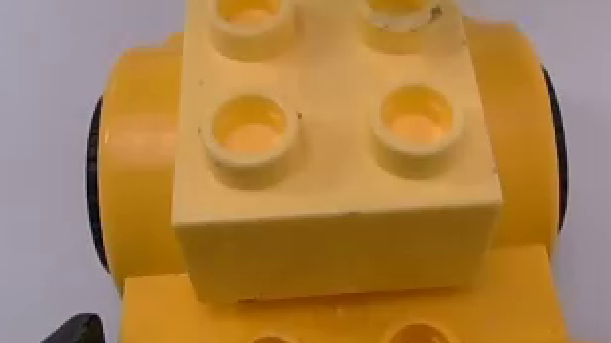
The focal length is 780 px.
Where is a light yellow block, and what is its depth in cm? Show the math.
Pixel: (338, 173)
Edges: (176, 135), (483, 116)
Size in pixels = √((483 - 176)² + (135 - 116)²) = 308 px
Real size ≈ 3.1 cm
Depth = focal length × real size / size in pixels = 780 × 3.1 / 308 = 7.9 cm
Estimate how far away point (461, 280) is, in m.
0.087
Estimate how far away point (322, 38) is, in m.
0.087
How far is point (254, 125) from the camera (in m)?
0.080
